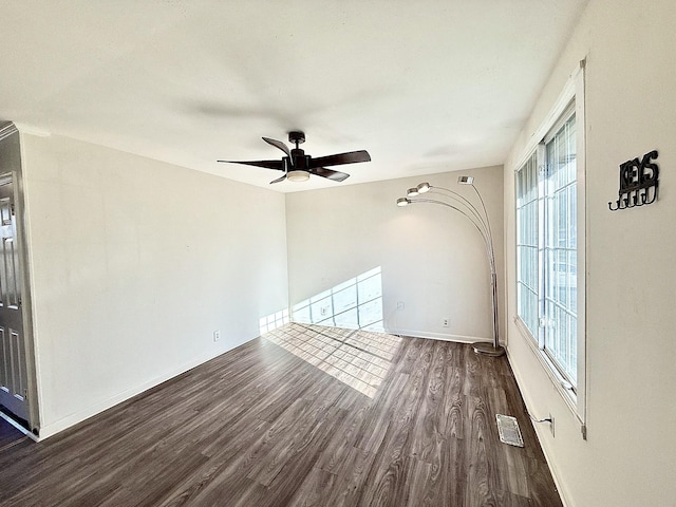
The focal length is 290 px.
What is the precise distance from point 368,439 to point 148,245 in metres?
2.90

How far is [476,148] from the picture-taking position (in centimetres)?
314

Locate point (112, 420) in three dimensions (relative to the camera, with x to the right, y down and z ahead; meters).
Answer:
(-1.99, 1.48, 2.54)

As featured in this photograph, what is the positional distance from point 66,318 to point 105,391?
0.80 m

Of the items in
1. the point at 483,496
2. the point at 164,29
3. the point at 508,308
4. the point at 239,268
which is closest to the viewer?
the point at 164,29

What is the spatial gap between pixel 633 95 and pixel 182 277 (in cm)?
391

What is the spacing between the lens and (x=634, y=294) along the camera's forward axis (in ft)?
3.13

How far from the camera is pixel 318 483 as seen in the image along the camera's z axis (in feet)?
5.95

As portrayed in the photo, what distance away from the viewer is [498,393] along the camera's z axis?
278 centimetres

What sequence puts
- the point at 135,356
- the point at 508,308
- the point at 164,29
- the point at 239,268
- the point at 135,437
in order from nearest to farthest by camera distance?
the point at 164,29 → the point at 135,437 → the point at 135,356 → the point at 508,308 → the point at 239,268

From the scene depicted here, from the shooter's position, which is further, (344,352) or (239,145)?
(344,352)

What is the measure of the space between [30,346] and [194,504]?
1924 millimetres

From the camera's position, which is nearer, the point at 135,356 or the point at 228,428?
the point at 228,428

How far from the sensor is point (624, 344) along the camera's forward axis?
1012 mm

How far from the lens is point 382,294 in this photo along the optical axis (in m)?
4.71

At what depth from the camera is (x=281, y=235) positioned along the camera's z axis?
208 inches

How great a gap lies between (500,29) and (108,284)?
3.57 meters

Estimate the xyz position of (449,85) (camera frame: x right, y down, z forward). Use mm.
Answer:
(714, -1079, 1838)

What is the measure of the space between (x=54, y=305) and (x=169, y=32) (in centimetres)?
244

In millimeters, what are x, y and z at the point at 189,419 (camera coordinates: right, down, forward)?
(-1305, 1463, 2523)

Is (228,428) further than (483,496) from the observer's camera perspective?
Yes

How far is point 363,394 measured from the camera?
2863 mm

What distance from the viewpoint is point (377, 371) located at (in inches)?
133
